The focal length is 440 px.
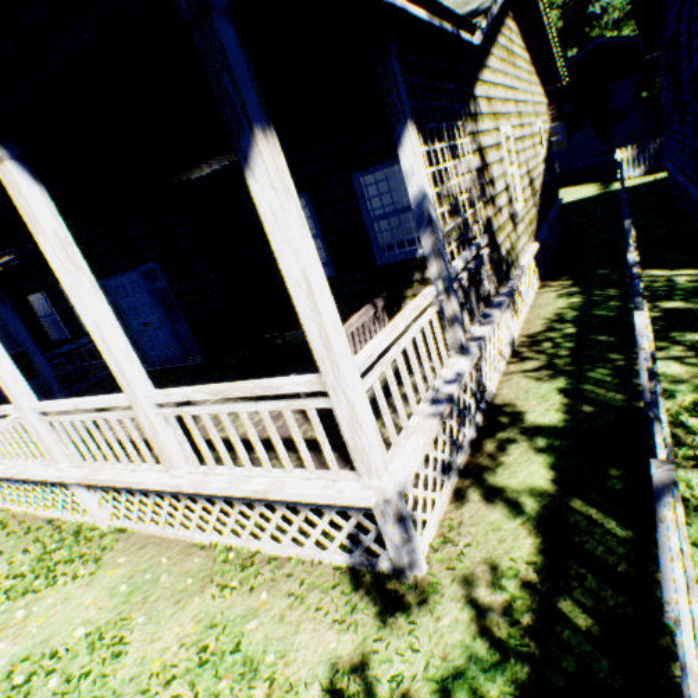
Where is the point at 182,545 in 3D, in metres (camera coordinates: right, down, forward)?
(-2.08, 2.48, 5.58)

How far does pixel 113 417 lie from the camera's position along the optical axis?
5125 millimetres

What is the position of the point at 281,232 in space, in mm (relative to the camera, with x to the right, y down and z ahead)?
(-426, -738, 2939)

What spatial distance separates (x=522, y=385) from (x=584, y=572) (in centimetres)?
340

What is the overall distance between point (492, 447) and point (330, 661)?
299 cm

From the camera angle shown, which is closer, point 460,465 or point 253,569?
point 253,569

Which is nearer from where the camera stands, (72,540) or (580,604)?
(580,604)

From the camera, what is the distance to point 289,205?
292 cm

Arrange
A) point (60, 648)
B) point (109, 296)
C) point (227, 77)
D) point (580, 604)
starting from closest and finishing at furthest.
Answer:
point (227, 77), point (580, 604), point (60, 648), point (109, 296)

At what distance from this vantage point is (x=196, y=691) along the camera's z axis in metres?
3.54

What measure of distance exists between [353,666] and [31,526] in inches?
264

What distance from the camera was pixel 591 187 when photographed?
23219mm

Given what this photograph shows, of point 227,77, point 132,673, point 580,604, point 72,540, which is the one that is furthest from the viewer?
point 72,540

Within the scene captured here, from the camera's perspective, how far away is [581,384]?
597cm

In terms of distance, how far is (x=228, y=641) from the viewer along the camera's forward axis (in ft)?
13.0

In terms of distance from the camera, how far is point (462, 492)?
187 inches

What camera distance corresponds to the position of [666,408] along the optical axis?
4.82 metres

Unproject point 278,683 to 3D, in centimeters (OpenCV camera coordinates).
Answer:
(-55, 264, 340)

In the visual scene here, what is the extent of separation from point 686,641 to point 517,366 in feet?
18.3

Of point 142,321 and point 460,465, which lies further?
point 142,321

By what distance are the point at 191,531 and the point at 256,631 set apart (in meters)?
1.97

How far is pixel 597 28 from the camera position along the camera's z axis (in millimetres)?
50029

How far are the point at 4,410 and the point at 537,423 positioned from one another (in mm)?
7201
